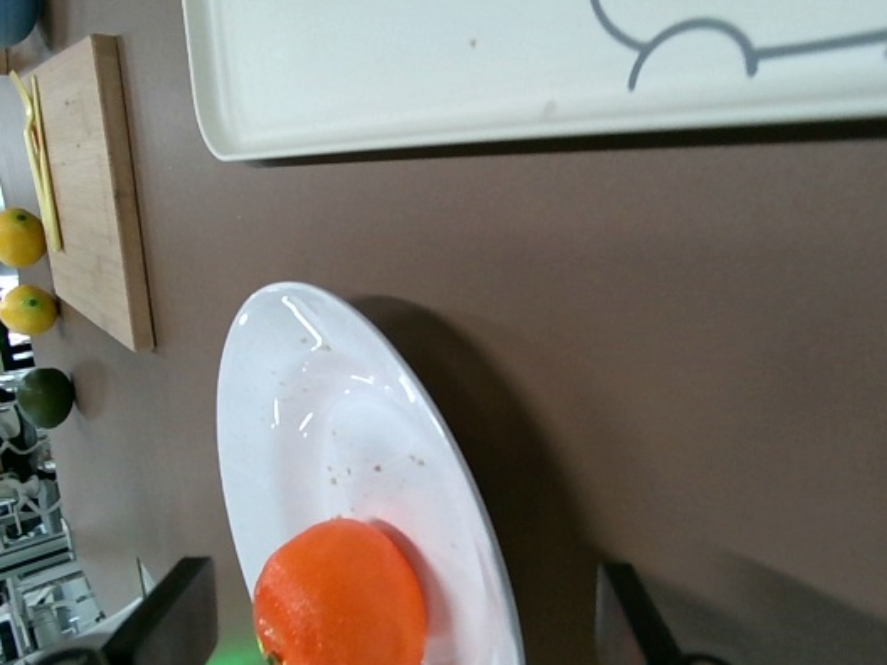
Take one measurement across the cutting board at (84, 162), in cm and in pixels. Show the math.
Physical size ≈ 23.7 cm
Edge pixels: (70, 47), (105, 331)
Size in the image = sqrt((105 - 70)^2 + (331 - 47)^2) = 286 px
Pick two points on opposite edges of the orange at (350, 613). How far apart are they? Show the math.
Physical size ≈ 6.4 cm
Edge pixels: (264, 657), (416, 581)
Size in the image = sqrt((416 - 264)^2 + (657 - 581)^2) = 170 px
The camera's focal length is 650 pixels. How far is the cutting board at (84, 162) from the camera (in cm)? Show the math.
Depth = focal length * physical size / size in the image = 650 * 23.7 / 286 = 53.9 cm
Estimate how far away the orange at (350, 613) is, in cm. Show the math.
Depth = focal length * physical size / size in the image = 650 * 6.4 / 170 = 24.5 cm
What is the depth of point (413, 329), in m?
0.25
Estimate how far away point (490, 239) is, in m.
0.21
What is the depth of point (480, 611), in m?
0.24
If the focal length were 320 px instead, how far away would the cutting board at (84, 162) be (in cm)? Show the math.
Depth = focal length * physical size / size in the image = 320 * 23.7 / 286 = 26.5 cm
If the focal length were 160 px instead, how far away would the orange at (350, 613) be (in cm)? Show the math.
Depth = focal length * physical size / size in the image = 160 * 6.4 / 170 = 6.0 cm
